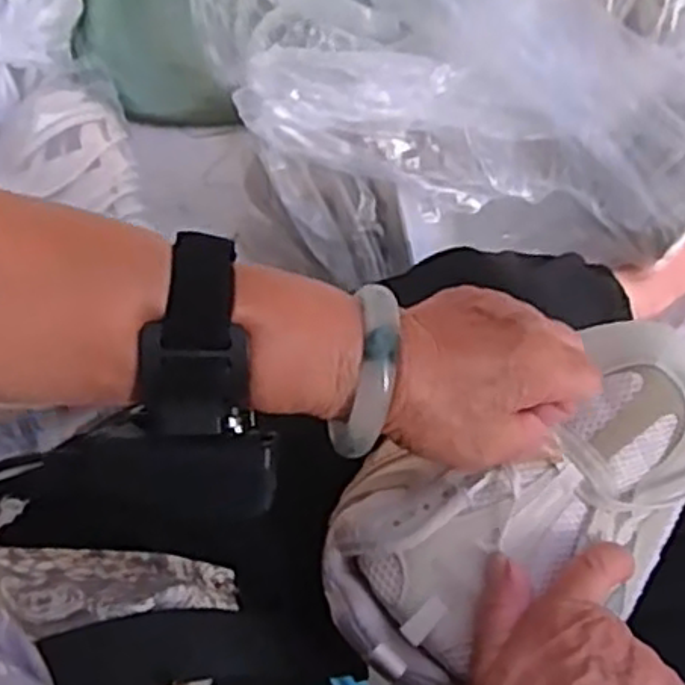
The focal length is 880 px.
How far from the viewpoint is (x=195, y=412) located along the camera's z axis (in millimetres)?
327

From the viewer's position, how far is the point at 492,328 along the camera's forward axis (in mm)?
347

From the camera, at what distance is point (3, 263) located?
0.290m

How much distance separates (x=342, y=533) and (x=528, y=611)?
0.092 m

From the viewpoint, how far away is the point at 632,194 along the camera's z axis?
761 mm

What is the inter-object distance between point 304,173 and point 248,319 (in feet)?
1.700

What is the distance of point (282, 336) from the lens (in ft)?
1.025

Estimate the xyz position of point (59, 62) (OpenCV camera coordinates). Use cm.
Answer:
(-28.0, -27.5, 97.7)

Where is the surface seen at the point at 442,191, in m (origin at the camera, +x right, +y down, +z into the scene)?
(0.089, -0.126, 0.778)

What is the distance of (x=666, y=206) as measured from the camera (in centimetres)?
75.1

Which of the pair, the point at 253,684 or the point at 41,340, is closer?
the point at 41,340

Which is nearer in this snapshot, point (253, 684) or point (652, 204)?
point (253, 684)

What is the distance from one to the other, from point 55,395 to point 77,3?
0.830 metres

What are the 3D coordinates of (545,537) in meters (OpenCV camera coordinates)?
(0.091, 0.088, 0.378)

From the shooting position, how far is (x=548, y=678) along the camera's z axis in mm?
318

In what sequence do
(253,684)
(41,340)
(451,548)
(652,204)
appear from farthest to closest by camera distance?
(652,204) > (451,548) > (253,684) > (41,340)

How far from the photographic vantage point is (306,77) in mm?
763

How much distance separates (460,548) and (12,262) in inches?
8.19

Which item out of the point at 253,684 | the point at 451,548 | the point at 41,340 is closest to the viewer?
the point at 41,340

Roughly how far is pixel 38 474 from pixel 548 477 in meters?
0.245

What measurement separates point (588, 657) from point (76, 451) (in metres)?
0.269

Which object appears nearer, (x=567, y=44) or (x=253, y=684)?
(x=253, y=684)

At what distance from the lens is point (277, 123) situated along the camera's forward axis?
29.78 inches
